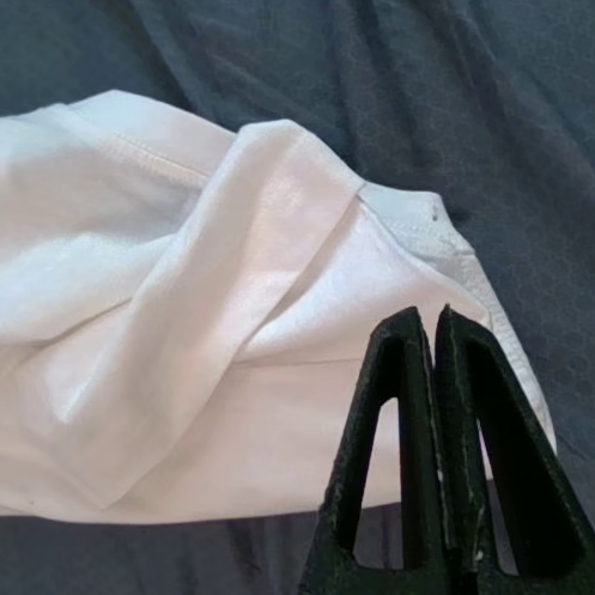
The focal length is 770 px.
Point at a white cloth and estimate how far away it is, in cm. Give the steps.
Pixel: (26, 314)
Endpoints: (67, 106), (71, 520)
Apparent size = sqrt((71 - 67)^2 + (520 - 106)^2) = 414 px
Physical size ≈ 18.3 cm
Distance from the camera = focal length * physical size / apparent size = 770 * 18.3 / 414 = 34.0 cm
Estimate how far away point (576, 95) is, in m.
0.276
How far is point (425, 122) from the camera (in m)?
0.292
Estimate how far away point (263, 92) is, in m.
0.315
